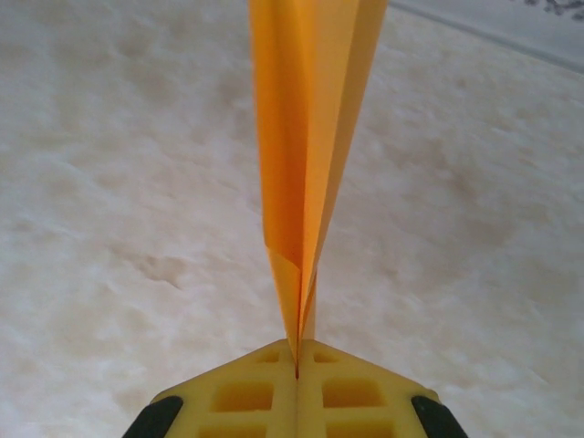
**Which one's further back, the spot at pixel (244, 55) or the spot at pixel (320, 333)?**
the spot at pixel (244, 55)

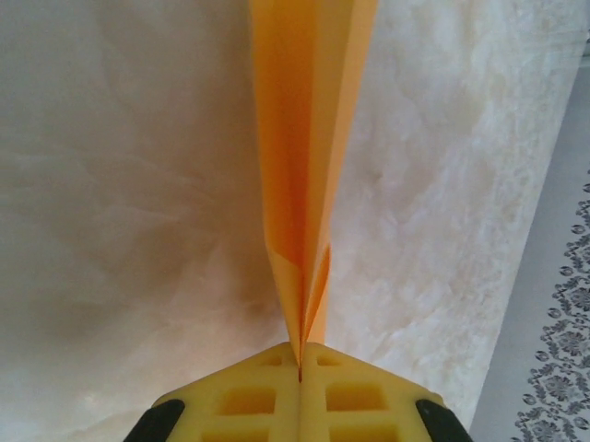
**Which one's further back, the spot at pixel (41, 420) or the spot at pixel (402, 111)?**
the spot at pixel (402, 111)

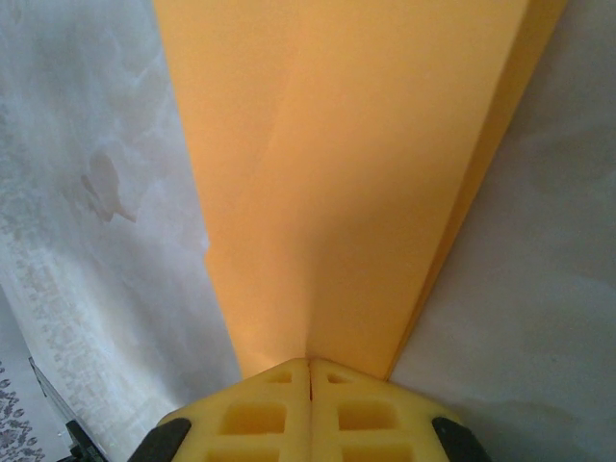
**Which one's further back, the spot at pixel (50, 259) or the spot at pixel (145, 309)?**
the spot at pixel (50, 259)

